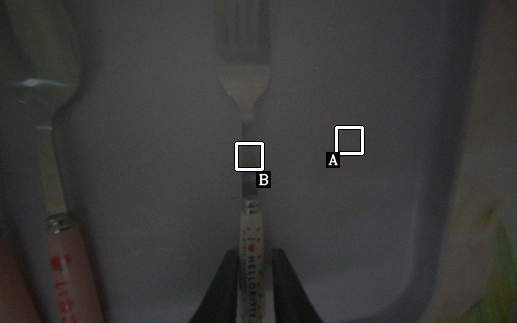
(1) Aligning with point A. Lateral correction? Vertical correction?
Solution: Lining the jaws up with point A requires a translation of 1.8 in to the right and 2.1 in up.
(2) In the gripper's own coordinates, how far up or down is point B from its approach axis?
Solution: Aligning the fingers with point B, as seen in the wrist camera, takes a vertical move of 2.0 in up.
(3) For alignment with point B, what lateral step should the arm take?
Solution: The horizontal offset in the image from the tool tip to point B is 0.1 in to the left.
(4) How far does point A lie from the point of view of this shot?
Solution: Relative to the camera, point A sits at a depth of 3.6 in.
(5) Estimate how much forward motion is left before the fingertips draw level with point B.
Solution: The approach-axis offset between the TCP and point B is 0.5 in.
